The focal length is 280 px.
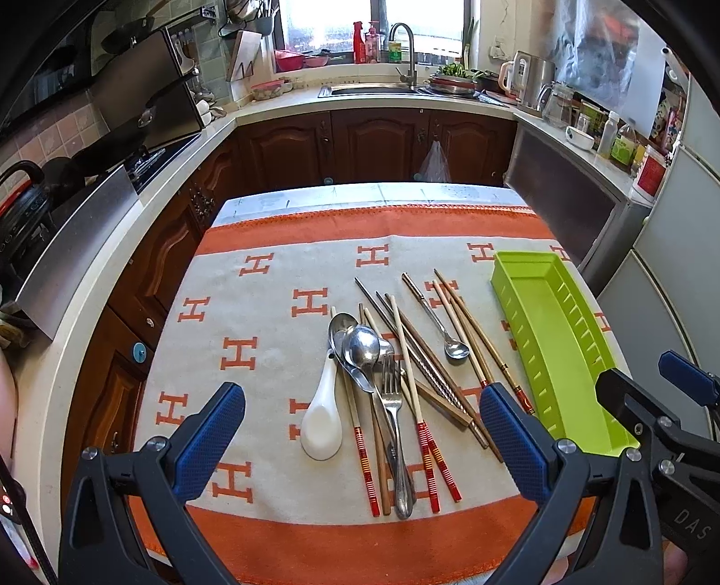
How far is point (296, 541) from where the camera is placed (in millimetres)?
170

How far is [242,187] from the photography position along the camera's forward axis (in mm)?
942

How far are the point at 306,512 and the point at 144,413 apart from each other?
0.229 meters

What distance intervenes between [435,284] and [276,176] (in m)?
0.887

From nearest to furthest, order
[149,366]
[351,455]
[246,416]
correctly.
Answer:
[351,455]
[246,416]
[149,366]

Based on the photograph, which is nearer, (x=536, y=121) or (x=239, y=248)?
(x=239, y=248)

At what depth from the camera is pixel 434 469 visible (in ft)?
0.705

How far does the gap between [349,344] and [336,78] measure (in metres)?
1.432

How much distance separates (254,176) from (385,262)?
2.797 ft

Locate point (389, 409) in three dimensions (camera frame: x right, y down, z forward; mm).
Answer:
(29, 114, 256)

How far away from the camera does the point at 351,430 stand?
246 mm

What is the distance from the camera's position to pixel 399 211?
47.5 cm

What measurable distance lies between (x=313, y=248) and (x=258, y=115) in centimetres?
74.4

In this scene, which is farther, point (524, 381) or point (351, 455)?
point (524, 381)

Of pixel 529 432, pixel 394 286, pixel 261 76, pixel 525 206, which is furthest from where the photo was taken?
pixel 261 76

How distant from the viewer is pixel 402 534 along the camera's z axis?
6.87 inches

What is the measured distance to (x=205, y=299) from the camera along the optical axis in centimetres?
35.9

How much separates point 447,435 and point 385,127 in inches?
39.14

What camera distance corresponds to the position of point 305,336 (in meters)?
0.318

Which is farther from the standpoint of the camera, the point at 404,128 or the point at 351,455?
the point at 404,128

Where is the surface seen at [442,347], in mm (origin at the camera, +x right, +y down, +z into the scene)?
(93, 62, 302)

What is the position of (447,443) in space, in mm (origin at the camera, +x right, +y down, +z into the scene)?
(84, 144, 231)

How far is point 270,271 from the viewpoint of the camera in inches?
15.34
